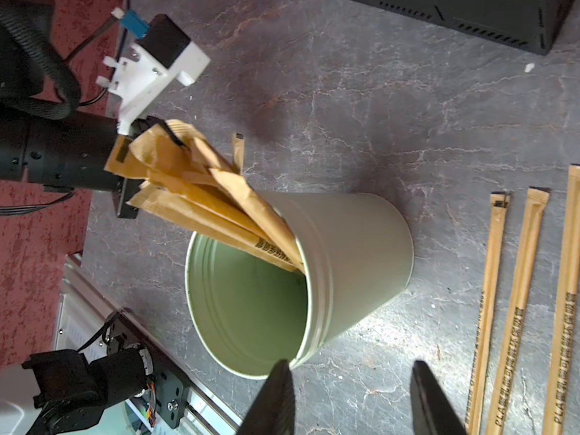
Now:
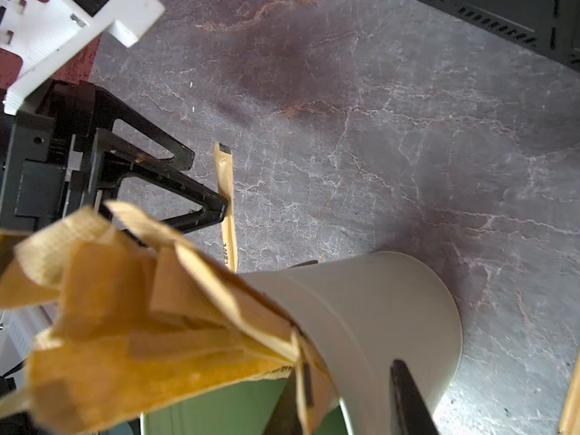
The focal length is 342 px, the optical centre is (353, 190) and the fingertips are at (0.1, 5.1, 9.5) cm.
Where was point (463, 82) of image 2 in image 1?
[391, 56]
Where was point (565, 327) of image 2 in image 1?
[479, 218]
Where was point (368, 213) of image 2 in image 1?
[337, 169]
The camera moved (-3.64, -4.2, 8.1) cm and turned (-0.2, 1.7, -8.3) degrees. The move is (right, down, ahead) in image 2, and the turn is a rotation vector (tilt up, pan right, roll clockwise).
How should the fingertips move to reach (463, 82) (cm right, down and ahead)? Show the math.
Same point in image 1: (391, 56)
Lens distortion: small
Without the rotation = (391, 56) rotated by (0.2, -1.7, 8.3) degrees = (400, 61)
Disparity in x = 400 - 463 = -63 px
Pixels from centre = 400 - 353 = 47 px
Depth = (focal length · move right - pixels from centre · move ahead) / disparity = (342 · (-3.64) - 47 · 8.1) / (-63) = (-1244.88 - 380.7) / (-63) = -1625.58 / (-63) = 25.8 cm
Right of the camera ≈ 8.3 cm
Down from the camera ≈ -7.5 cm
Offset = (right, down, depth) - fingertips = (8.3, -7.5, 25.8) - (0.1, 5.1, 9.5) = (8.2, -12.6, 16.3) cm
Between the fingers? no
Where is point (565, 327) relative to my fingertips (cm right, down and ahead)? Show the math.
Same point in image 1: (479, 218)
Lens distortion: small
Without the rotation = (479, 218) rotated by (0.2, -1.7, 8.3) degrees = (462, 233)
Disparity in x = 462 - 565 = -103 px
Pixels from centre = 462 - 353 = 109 px
Depth = (focal length · move right - pixels from centre · move ahead) / disparity = (342 · (-3.64) - 109 · 8.1) / (-103) = (-1244.88 - 882.9) / (-103) = -2127.78 / (-103) = 20.7 cm
Right of the camera ≈ 12.9 cm
Down from the camera ≈ 7.7 cm
Offset = (right, down, depth) - fingertips = (12.9, 7.7, 20.7) - (0.1, 5.1, 9.5) = (12.8, 2.6, 11.2) cm
Between the fingers? no
